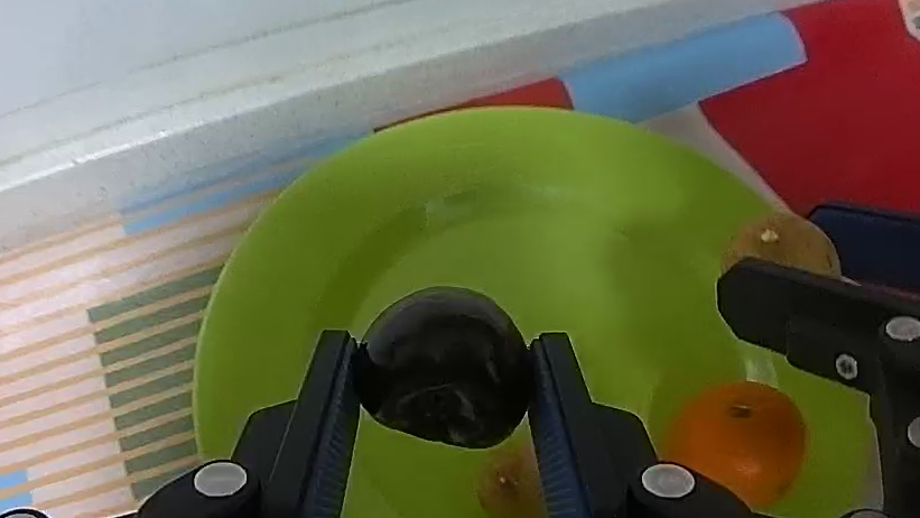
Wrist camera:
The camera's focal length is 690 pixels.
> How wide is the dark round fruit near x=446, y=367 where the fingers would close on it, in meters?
0.027 meters
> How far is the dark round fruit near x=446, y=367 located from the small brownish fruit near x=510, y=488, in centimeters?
8.2 centimeters
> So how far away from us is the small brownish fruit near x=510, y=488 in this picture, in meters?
0.166 meters
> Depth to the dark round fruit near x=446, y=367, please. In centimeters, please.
10.5 centimeters
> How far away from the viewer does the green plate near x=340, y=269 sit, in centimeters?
22.9 centimeters
